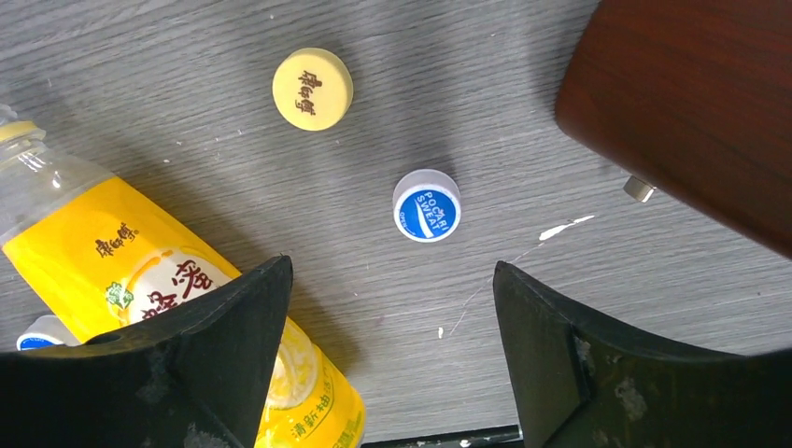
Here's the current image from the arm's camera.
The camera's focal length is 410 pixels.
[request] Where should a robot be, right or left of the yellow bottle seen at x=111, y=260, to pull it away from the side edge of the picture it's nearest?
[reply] right
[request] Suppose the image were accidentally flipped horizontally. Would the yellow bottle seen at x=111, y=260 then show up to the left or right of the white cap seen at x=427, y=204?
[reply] right
